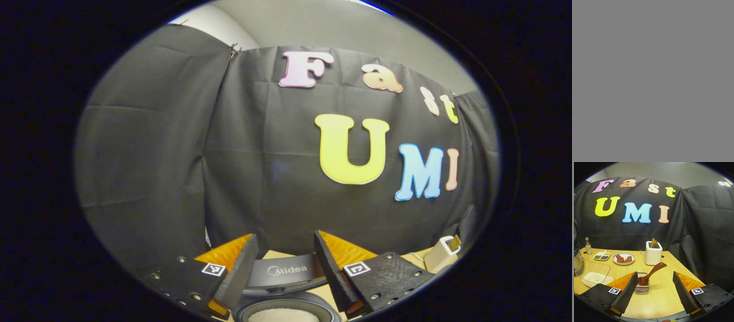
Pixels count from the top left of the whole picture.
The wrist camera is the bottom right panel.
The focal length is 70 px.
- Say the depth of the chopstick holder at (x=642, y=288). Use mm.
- about 251 mm
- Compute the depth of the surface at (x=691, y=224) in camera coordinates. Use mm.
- about 853 mm
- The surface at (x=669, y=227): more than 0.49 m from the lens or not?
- yep
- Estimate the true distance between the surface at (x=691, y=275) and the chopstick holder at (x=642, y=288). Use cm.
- about 36 cm
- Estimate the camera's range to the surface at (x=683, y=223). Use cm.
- about 98 cm
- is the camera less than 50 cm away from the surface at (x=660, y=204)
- nope
